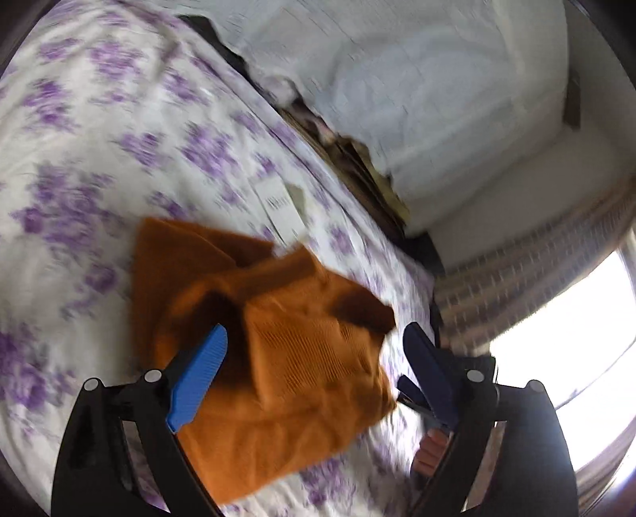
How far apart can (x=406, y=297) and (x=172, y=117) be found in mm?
612

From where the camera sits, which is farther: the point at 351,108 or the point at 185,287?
the point at 351,108

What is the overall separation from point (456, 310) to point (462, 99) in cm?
65.0

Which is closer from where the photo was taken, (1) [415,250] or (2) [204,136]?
(2) [204,136]

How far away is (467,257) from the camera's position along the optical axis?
0.840 m

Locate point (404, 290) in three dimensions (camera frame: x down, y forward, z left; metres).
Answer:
(0.075, 0.585, -0.226)

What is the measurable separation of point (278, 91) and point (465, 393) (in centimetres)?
52.1

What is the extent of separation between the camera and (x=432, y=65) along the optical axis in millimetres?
356

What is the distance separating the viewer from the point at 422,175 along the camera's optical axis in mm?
638

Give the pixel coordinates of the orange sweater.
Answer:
(286, 358)

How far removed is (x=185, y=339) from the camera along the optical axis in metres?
0.123

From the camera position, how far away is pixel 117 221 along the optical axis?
0.393 feet

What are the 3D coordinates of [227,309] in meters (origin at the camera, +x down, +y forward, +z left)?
(0.031, 0.149, 0.056)

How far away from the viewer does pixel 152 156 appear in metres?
0.158

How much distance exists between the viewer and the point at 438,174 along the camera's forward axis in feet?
2.141

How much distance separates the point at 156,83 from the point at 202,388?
269mm

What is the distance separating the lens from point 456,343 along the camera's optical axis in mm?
704

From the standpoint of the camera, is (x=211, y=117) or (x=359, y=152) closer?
(x=211, y=117)

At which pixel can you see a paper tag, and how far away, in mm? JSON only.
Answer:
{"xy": [282, 207], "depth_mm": 299}
